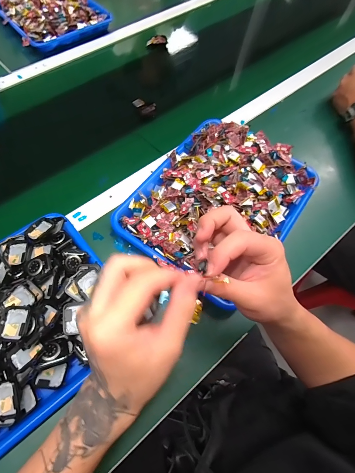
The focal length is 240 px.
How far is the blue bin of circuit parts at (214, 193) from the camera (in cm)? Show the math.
Edge pixels: (280, 143), (164, 264)
Actual size ~ 29.1 cm
Size in the image = sqrt((280 - 164)**2 + (264 - 143)**2) = 168 px
Depth = focal length * actual size / size in the image = 240 * 29.1 / 168 = 41.6 cm
